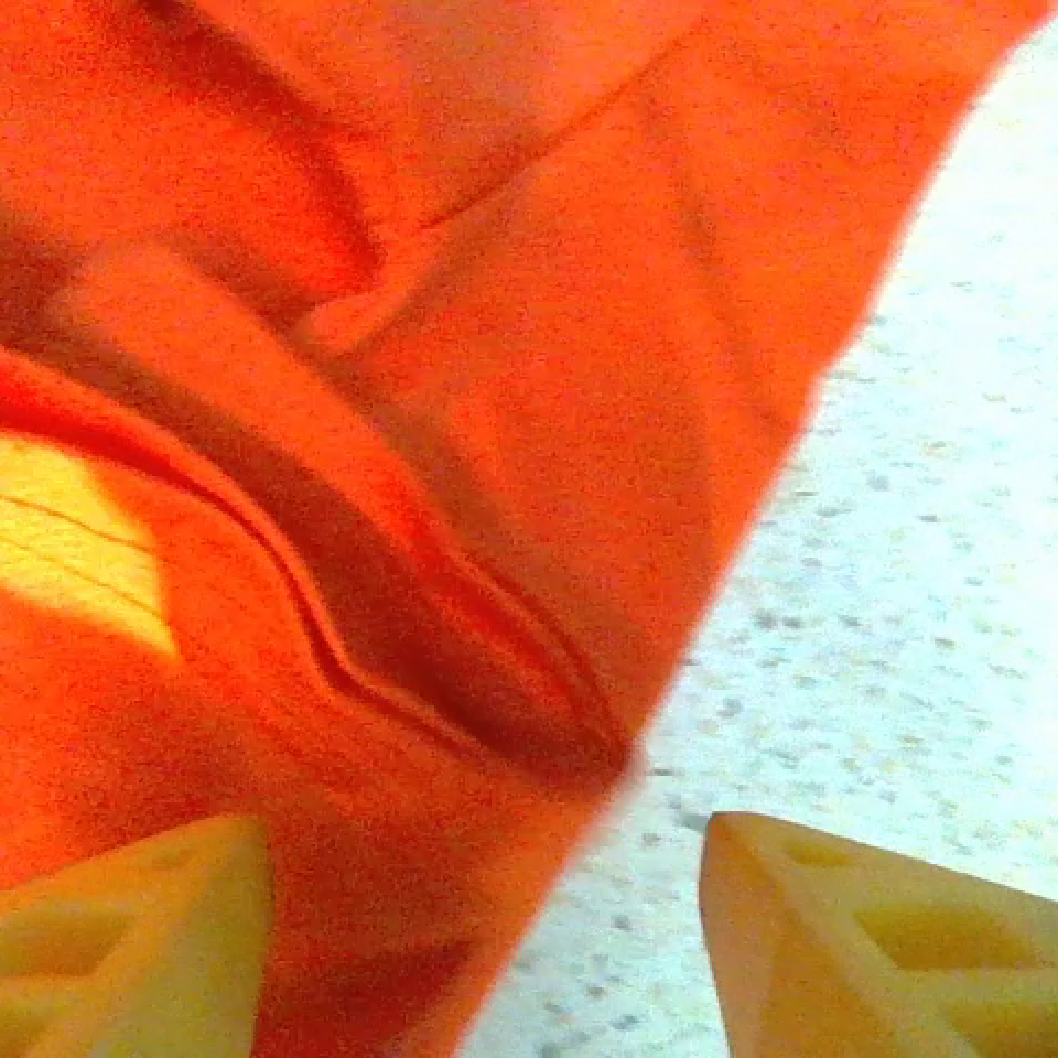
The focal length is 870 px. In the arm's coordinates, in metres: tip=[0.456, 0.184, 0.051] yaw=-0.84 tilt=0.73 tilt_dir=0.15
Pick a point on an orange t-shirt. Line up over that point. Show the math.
Orange t-shirt: pixel (250, 441)
Where the gripper would land: (397, 816)
Error right in the picture ≈ -0.021 m
Error up in the picture ≈ 0.050 m
Picture right, in the arm's axes = (cos(yaw), sin(yaw)) = (cos(-0.84), sin(-0.84)) = (0.667, -0.745)
Picture up, in the arm's axes = (-sin(yaw), cos(yaw)) = (0.745, 0.667)
Move = error right × picture right + error up × picture up = -0.021 × (0.667, -0.745) + 0.050 × (0.745, 0.667) = (0.023, 0.049) m
Target = tip + move = (0.456, 0.184) + (0.023, 0.049) = (0.479, 0.233) m
Length of the move = √(0.023² + 0.049²) = 0.054 m
Already lined up (within 0.02 m)? 0.054 ≥ 0.02, so no
